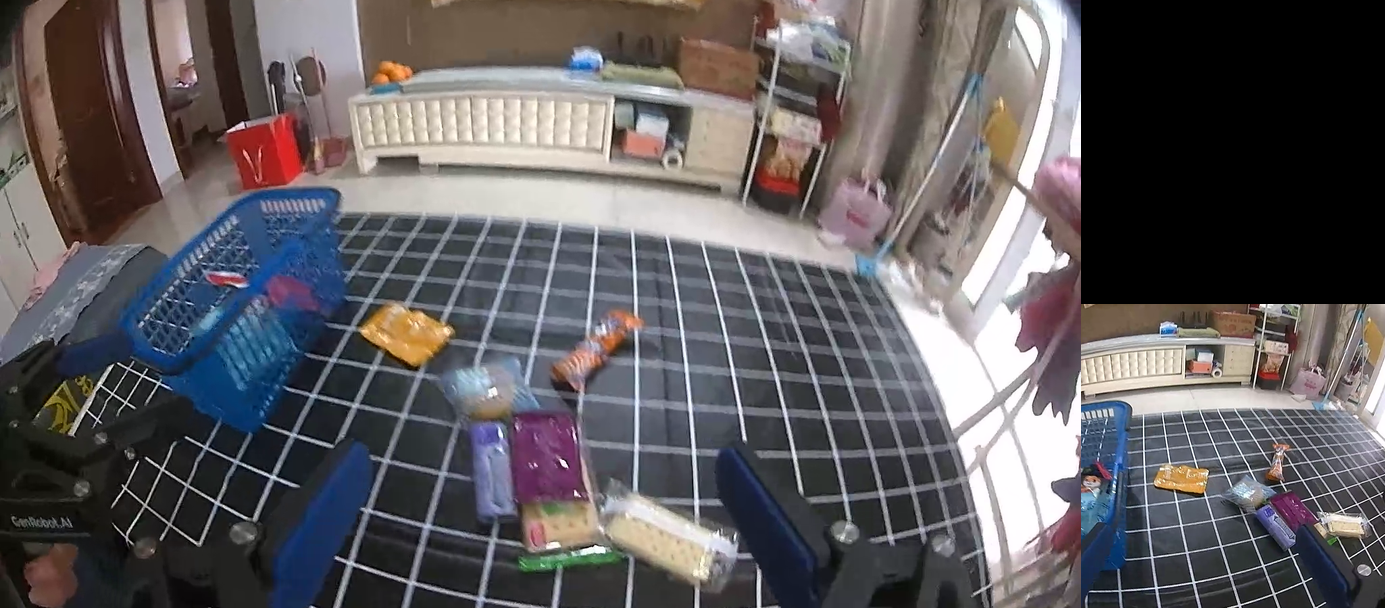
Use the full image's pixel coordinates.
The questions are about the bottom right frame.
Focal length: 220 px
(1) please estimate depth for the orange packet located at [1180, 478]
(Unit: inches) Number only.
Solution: 14.9
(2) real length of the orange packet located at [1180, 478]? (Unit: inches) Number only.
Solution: 3.6
